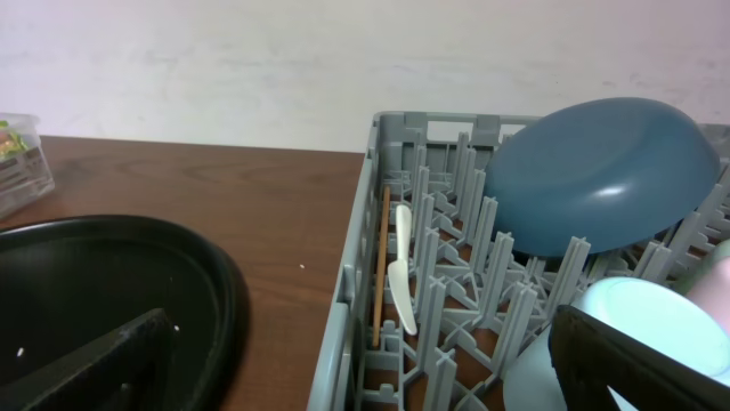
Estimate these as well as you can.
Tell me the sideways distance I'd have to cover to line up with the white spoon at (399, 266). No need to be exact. 3 cm right.
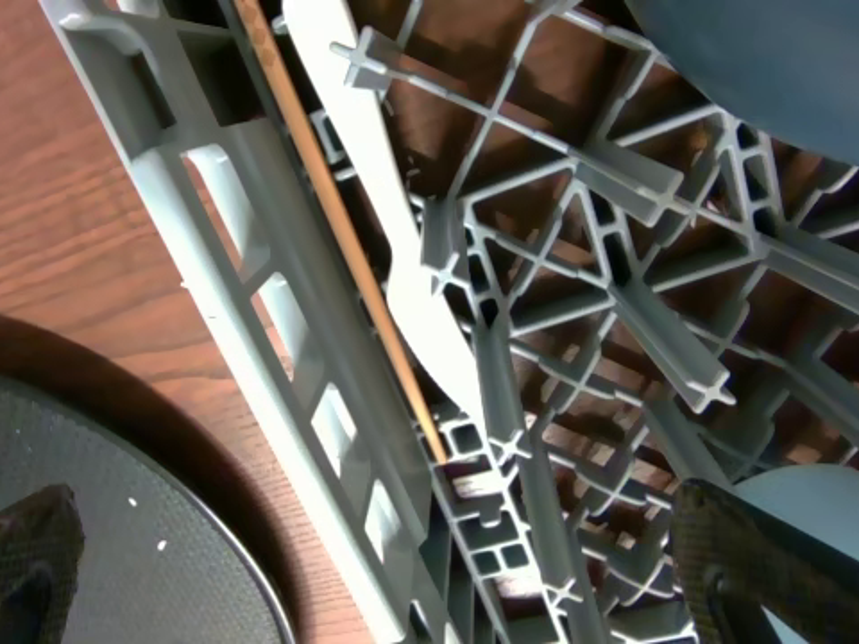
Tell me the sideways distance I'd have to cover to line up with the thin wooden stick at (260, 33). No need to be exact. 4 cm left.
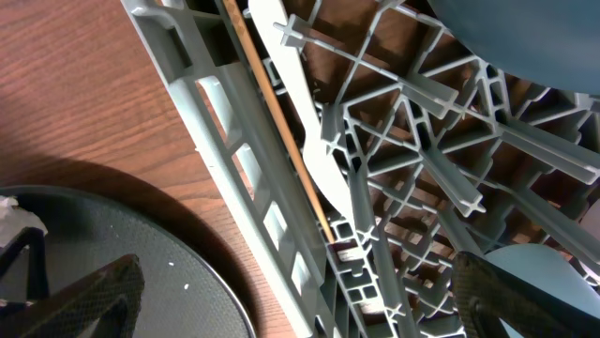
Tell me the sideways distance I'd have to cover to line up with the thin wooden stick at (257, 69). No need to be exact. 3 cm left.
